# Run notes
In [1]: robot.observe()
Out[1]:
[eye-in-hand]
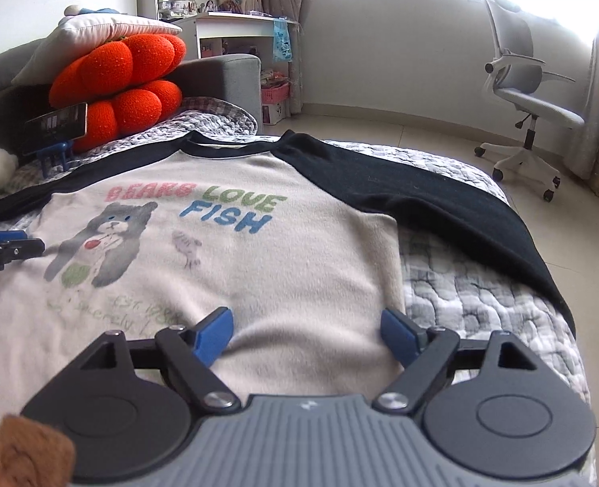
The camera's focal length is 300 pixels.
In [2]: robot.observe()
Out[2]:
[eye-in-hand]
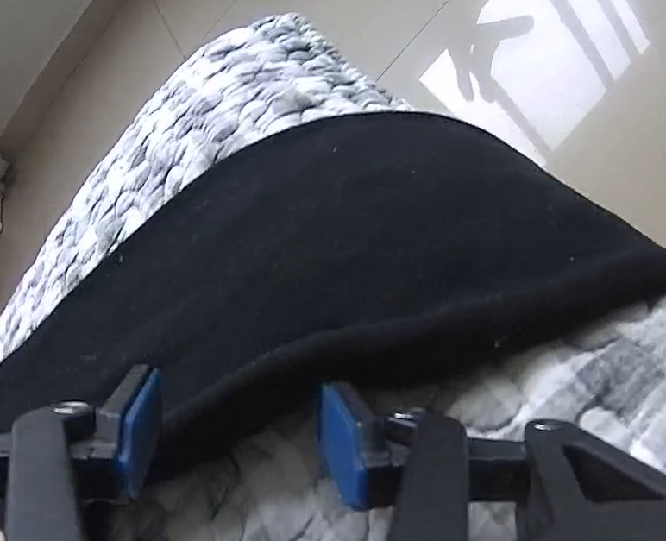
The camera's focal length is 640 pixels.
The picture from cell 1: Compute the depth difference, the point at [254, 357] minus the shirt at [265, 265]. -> -5.5cm.
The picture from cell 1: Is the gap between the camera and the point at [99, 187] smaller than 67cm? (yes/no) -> Yes.
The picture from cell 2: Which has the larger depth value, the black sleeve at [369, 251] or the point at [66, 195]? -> Looks like the point at [66, 195].
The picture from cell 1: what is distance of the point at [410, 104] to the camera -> Roughly 186.3cm from the viewpoint.
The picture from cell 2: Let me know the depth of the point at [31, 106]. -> Looks like 199.3cm.
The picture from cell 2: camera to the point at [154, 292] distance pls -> Roughly 24.4cm.
